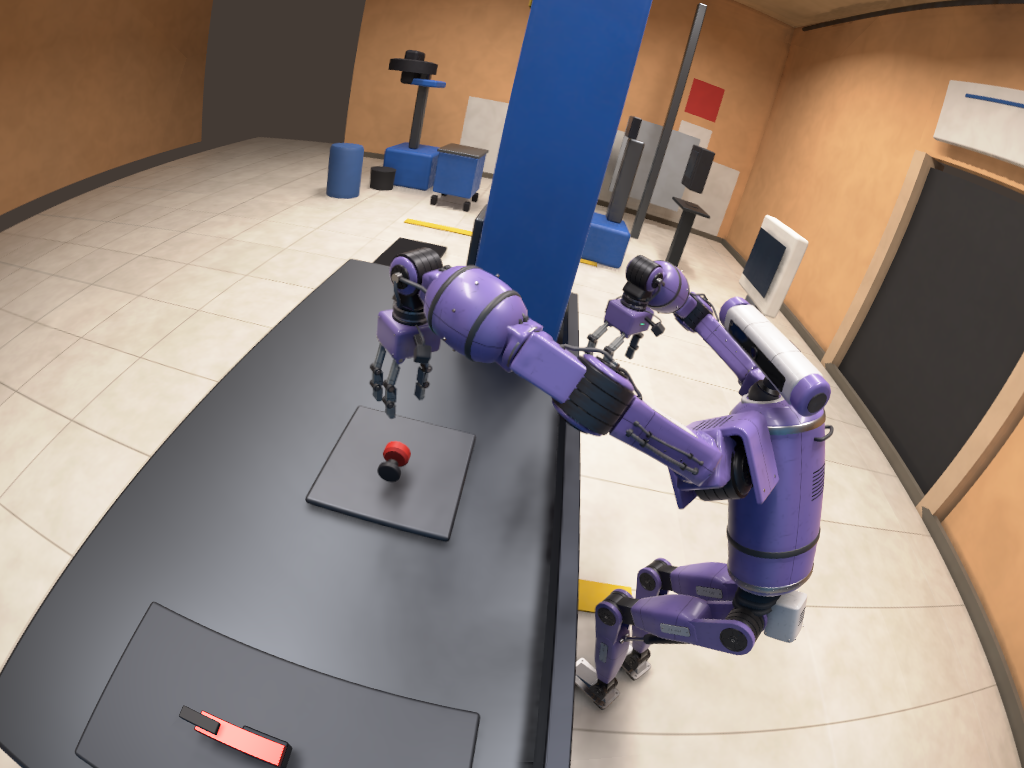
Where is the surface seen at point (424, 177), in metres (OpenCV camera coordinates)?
(-1.227, -2.895, 6.259)

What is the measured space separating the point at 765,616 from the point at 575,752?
2.761 ft

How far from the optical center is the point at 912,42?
2.964 meters

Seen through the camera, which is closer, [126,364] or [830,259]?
[126,364]

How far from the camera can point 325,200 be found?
5333mm

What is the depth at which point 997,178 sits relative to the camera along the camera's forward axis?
7.131 ft

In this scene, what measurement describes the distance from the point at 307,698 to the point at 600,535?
5.673ft

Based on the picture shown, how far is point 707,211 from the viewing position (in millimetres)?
7813

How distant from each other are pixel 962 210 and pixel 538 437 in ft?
14.381

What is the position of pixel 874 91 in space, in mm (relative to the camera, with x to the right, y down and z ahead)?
(4264, -3441, 3780)

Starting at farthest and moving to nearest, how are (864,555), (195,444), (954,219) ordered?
1. (954,219)
2. (864,555)
3. (195,444)

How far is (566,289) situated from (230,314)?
266.7cm

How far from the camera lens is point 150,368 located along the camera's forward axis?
2306 millimetres

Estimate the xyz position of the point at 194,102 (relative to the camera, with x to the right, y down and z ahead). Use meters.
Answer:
(-6.505, -5.768, 7.175)

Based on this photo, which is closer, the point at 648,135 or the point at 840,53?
the point at 840,53

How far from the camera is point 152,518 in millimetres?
734

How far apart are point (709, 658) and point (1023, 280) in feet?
11.395

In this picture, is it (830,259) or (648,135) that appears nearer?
(830,259)

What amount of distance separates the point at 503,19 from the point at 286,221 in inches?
203.71

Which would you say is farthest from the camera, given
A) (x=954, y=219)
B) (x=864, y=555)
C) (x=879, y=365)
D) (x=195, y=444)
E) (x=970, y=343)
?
(x=879, y=365)

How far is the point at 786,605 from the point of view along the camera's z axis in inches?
36.87

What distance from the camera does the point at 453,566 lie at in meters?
0.846

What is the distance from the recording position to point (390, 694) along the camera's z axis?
60.7 centimetres
